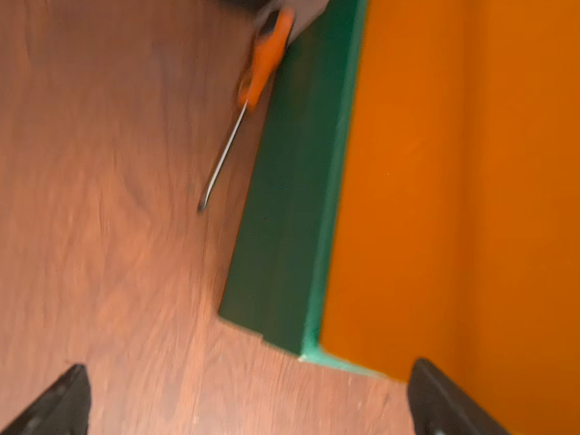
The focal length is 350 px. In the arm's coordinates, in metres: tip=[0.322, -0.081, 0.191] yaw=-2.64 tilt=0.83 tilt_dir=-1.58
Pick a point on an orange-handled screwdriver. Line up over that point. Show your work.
Orange-handled screwdriver: at (276, 30)
Going straight down, the gripper lands at: (137, 301)
Gap right in the image ~ 0.106 m
Gap up in the image ~ 0.225 m
Image right, in the arm's axes = (cos(yaw), sin(yaw)) = (cos(-2.64), sin(-2.64)) = (-0.877, -0.481)
Image up, in the arm's axes = (-sin(yaw), cos(yaw)) = (0.481, -0.877)
Move = gap right * image right + gap up * image up = 0.106 * (-0.877, -0.481) + 0.225 * (0.481, -0.877) = (0.015, -0.248) m
Target = tip + move = (0.322, -0.081) + (0.015, -0.248) = (0.337, -0.329) m
Length of the move = sqrt(0.015**2 + (-0.248)**2) = 0.248 m
Lined up before moving (within 0.02 m)? 0.248 >= 0.02, so no
